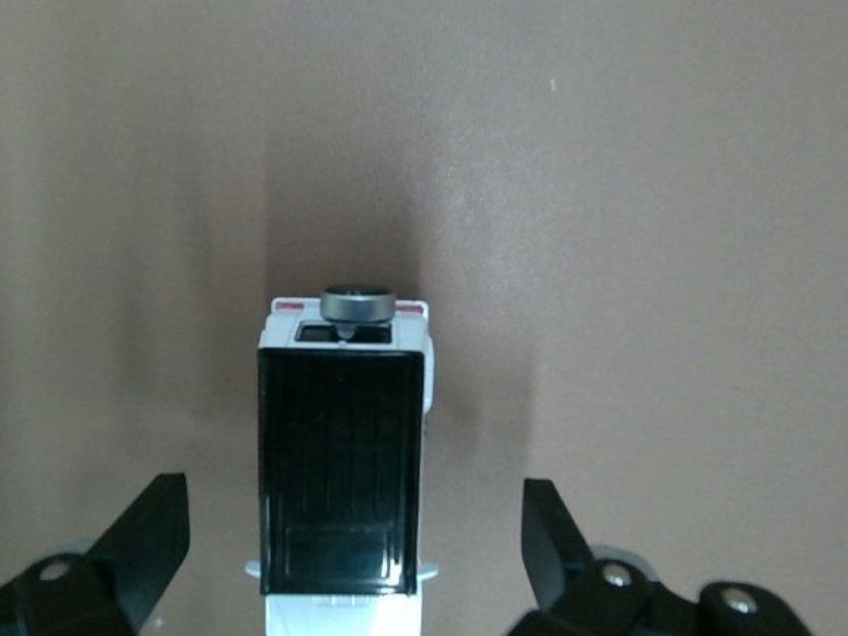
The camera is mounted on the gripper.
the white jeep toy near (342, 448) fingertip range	0.034 m.
